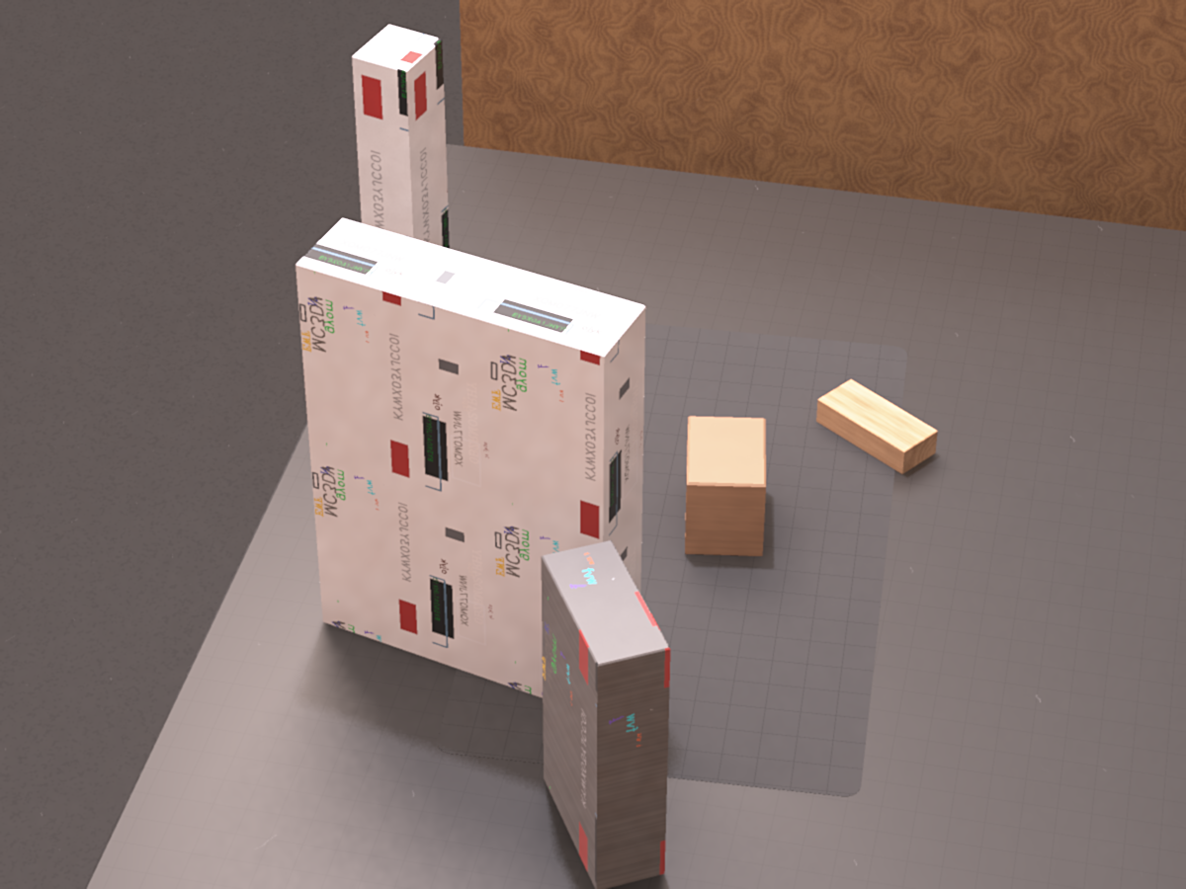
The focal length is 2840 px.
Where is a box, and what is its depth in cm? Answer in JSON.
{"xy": [463, 443], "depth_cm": 158.2}
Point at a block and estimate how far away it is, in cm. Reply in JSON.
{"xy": [725, 486], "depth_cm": 174.0}
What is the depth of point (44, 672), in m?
2.58
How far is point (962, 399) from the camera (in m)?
1.90
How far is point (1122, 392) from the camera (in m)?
1.91
